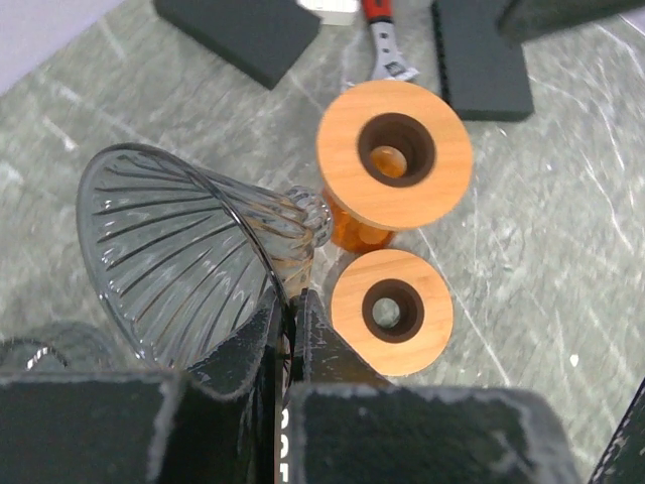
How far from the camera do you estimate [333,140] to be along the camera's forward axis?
0.322 m

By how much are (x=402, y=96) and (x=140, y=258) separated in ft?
0.818

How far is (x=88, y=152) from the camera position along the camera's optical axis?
435 millimetres

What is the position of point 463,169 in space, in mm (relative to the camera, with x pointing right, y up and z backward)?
(106, 55, -332)

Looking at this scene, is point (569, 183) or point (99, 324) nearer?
point (99, 324)

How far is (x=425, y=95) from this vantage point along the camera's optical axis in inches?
13.53

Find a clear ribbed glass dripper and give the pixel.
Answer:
(179,262)

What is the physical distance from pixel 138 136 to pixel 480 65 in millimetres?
389

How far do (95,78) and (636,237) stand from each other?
63.2 cm

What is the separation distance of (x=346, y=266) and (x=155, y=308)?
0.879 ft

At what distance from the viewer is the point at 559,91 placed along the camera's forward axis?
1.785ft

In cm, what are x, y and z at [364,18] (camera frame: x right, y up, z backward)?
(5.0, 26.9, -52.6)

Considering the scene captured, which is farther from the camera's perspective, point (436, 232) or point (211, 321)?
point (436, 232)

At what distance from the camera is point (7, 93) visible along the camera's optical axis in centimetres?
43.8

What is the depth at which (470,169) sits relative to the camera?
0.333 m

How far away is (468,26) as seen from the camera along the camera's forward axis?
1.694ft

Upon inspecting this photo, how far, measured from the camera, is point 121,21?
0.477 m

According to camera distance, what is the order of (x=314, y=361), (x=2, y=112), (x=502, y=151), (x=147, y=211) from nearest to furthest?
(x=314, y=361) → (x=147, y=211) → (x=2, y=112) → (x=502, y=151)
